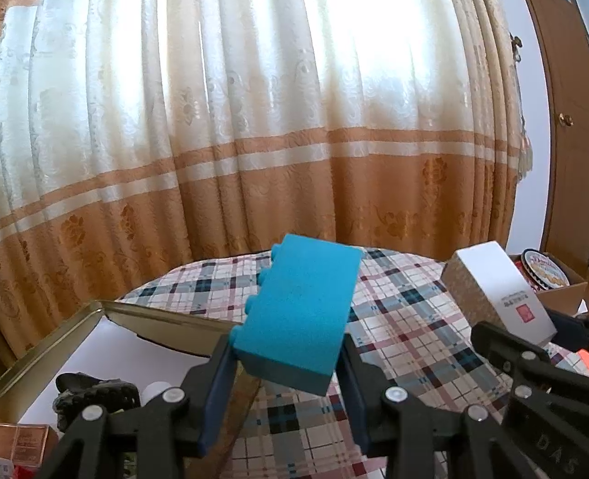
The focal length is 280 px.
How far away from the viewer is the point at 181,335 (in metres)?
0.226

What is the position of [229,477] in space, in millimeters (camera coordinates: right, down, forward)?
(-40, 147, 125)

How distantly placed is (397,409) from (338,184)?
580 mm

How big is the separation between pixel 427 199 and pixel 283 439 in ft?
2.387

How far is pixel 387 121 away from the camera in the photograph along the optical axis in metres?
0.617

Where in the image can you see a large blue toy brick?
(300, 310)

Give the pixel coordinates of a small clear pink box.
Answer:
(20, 443)

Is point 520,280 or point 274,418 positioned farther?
point 274,418

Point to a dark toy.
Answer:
(95,393)

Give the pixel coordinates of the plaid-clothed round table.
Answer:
(408, 346)

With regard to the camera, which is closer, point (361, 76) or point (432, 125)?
point (361, 76)

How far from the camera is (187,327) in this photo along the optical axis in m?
0.221

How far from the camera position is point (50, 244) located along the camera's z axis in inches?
20.94

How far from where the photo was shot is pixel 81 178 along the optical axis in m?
0.544

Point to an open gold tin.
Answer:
(17, 360)

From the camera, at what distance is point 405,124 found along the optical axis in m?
0.607

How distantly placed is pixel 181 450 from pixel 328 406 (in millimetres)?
150

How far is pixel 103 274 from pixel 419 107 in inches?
36.76

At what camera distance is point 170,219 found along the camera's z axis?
1.852 feet

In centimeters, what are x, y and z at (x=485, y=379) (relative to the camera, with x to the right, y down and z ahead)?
(15.7, 10.7, 16.8)

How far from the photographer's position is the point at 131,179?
0.552m

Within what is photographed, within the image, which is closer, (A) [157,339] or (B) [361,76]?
(A) [157,339]
